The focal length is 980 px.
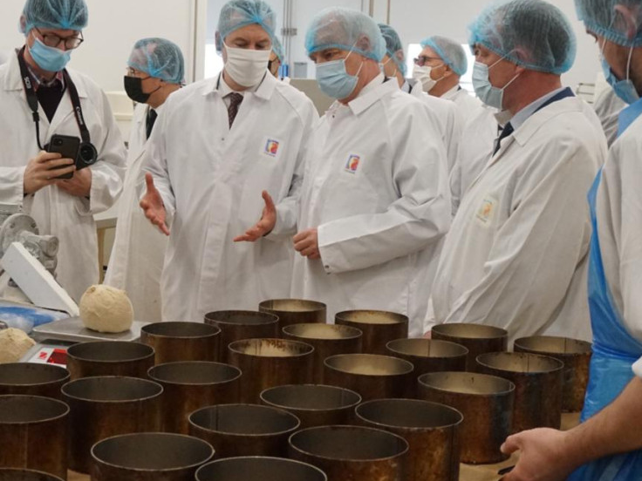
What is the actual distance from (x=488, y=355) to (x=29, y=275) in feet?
3.80

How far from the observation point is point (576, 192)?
6.28 ft

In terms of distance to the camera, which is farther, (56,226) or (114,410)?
(56,226)

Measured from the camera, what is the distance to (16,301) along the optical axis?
228cm

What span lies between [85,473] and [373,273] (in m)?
1.56

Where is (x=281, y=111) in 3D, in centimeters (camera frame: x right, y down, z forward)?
(-12, -40, 301)

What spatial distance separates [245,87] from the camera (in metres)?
3.01

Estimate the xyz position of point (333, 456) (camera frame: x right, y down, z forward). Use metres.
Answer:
(0.01, 0.25, 1.15)

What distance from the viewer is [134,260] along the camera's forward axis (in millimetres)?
3639

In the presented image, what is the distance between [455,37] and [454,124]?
696cm

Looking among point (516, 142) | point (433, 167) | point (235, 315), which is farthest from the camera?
point (433, 167)

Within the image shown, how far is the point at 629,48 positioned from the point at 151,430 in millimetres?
832

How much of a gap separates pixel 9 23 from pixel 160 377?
165 inches

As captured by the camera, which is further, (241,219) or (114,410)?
(241,219)

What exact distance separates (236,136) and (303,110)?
23 centimetres

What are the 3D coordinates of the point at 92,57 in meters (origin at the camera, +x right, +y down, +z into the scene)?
(-1.31, -1.05, 5.52)

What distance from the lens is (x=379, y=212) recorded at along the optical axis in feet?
8.82

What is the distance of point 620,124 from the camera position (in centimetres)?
137

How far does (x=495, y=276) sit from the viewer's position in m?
1.91

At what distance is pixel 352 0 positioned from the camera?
1055 cm

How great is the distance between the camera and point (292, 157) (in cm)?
300

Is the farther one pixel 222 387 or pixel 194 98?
pixel 194 98

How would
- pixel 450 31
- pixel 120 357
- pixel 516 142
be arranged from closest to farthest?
pixel 120 357 → pixel 516 142 → pixel 450 31
